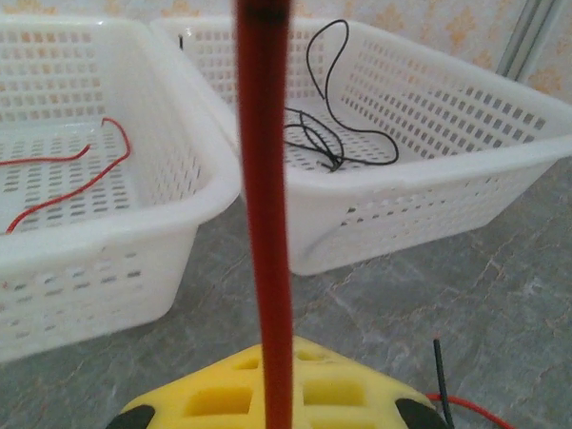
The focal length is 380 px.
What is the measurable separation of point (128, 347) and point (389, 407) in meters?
0.183

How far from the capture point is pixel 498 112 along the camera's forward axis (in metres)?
0.323

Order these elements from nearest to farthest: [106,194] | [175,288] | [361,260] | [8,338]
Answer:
[8,338]
[175,288]
[361,260]
[106,194]

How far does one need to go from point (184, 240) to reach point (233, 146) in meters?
0.053

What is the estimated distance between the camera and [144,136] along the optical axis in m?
0.313

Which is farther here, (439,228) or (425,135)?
(425,135)

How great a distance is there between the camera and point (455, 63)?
14.20 inches

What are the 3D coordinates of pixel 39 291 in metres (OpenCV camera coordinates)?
(-0.096, 0.030, 0.142)

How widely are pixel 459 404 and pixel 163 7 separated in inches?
17.36

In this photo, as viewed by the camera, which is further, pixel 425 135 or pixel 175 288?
pixel 425 135

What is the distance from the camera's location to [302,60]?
0.476 m

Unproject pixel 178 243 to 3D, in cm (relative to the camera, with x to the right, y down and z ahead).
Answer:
(-4.7, 1.3, 16.2)

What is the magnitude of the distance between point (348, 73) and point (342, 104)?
38mm

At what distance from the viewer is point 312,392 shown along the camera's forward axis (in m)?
0.069

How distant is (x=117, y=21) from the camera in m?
0.368

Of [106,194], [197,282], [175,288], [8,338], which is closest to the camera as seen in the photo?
[8,338]

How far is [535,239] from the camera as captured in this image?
1.067 feet

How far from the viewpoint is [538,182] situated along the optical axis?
408 mm

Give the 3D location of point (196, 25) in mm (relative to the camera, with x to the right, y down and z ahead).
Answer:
(-97, -205, 405)

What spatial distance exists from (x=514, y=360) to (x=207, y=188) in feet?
0.686

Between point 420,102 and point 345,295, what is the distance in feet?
0.796

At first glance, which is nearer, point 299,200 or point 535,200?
point 299,200

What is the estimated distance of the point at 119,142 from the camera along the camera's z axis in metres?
0.370
